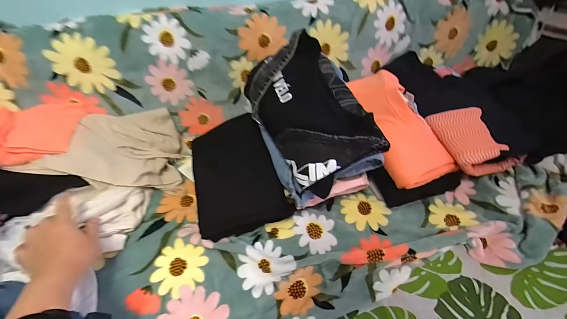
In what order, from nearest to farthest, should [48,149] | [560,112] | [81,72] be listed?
[48,149], [81,72], [560,112]

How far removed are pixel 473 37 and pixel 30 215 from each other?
3.921 ft

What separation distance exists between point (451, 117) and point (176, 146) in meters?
0.652

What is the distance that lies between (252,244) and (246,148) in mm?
193

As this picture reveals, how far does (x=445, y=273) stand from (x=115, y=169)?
2.260 ft

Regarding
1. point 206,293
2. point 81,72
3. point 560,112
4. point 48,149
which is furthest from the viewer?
point 560,112

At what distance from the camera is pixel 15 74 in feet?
1.784

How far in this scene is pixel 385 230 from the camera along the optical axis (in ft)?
1.662

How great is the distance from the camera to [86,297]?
40.4cm

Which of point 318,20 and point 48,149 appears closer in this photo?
point 48,149

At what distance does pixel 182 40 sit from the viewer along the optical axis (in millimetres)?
574

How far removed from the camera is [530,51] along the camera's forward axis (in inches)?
29.71

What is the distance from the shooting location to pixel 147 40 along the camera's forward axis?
56.4 cm

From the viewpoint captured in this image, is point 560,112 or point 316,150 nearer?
point 316,150

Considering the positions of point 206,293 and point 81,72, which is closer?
point 206,293

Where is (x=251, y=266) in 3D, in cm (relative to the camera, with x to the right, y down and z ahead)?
(-6.1, 20.4, 47.3)

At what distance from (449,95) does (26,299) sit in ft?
3.146

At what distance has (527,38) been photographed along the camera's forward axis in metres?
0.729

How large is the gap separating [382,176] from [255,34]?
44.5cm

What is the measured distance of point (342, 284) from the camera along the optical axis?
449mm

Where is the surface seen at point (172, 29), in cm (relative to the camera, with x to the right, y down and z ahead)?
(-25.2, -29.8, 56.6)

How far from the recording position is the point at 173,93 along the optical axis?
0.628 m

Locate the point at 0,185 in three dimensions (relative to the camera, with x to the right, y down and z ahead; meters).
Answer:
(-0.531, 0.048, 0.465)
